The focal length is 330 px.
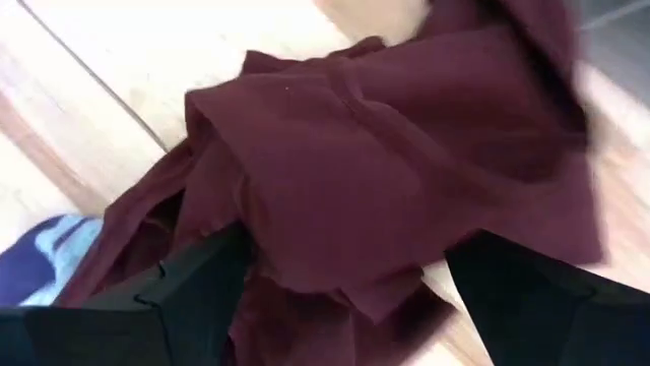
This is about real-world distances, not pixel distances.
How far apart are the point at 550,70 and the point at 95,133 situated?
0.18 m

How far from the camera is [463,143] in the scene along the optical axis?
110mm

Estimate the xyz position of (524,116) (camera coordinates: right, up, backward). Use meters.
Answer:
(0.069, 0.023, -0.113)

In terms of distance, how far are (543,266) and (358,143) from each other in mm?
55

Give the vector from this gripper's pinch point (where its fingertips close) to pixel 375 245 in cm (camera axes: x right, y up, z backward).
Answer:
(0.5, 0.0, 1.4)

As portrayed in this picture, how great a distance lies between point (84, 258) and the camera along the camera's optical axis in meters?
0.12

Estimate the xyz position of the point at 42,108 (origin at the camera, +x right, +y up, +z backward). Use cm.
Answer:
(-11.8, 3.1, -13.8)

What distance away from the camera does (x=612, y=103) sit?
0.14m

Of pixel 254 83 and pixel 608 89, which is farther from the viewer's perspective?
pixel 608 89

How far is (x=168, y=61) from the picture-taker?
0.14m

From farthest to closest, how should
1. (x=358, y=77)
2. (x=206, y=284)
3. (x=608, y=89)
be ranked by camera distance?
(x=608, y=89) → (x=358, y=77) → (x=206, y=284)

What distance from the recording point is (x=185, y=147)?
127mm

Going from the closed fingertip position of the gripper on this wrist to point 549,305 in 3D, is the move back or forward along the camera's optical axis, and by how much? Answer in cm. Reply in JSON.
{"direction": "back", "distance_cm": 4.4}

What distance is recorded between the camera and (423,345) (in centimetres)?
12.4

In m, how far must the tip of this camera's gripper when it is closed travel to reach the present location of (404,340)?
0.05

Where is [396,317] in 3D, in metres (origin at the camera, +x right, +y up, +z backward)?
(0.028, -0.051, -0.125)

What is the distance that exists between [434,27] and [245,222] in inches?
4.06

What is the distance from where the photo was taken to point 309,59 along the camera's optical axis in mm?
136

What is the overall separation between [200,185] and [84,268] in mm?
58

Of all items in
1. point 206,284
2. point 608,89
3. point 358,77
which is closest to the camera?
point 206,284

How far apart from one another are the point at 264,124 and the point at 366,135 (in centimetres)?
3.1

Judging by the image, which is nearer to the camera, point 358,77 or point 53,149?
point 358,77

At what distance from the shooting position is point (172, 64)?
13.8 cm

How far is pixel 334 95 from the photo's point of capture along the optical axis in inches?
4.09

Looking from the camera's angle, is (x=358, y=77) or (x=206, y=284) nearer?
(x=206, y=284)

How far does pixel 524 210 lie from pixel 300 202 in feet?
0.24

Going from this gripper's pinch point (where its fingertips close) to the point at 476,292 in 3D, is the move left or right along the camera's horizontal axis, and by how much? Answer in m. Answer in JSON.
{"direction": "right", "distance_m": 0.031}
